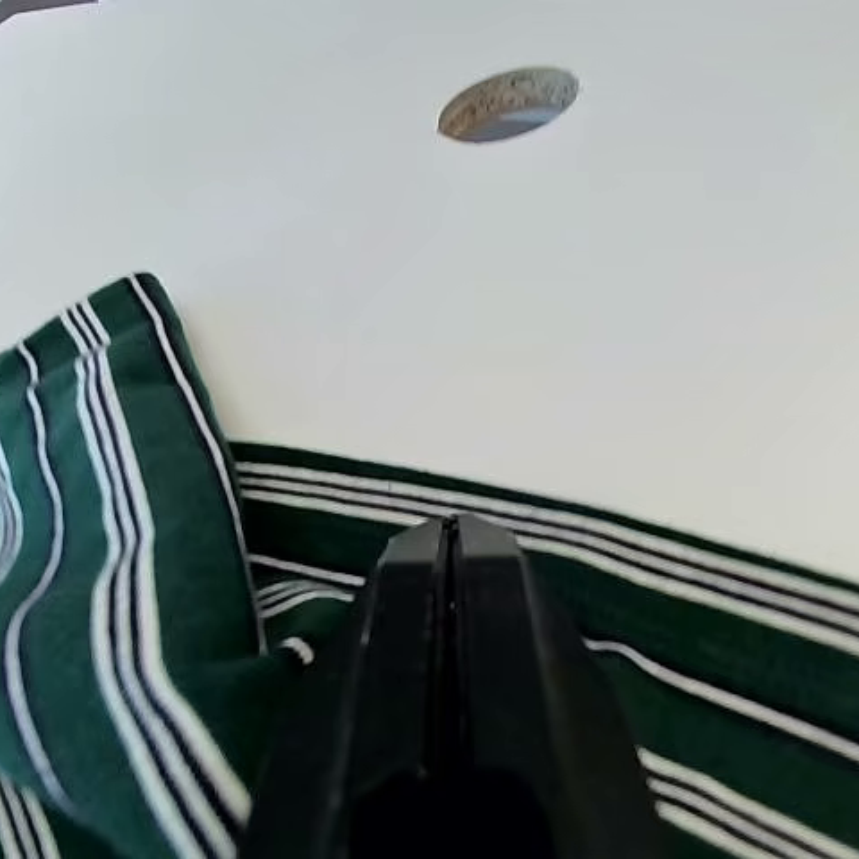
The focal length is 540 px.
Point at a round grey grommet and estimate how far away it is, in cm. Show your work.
Pixel: (509, 106)
Edges: (437, 128), (579, 81)
Size in pixels = √((579 − 437)² + (128 − 81)²) = 150 px
Actual size ≈ 5.7 cm
Depth = focal length × actual size / size in pixels = 540 × 5.7 / 150 = 20.5 cm
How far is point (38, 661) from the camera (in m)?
0.09
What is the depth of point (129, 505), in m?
0.11
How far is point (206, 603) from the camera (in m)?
0.09
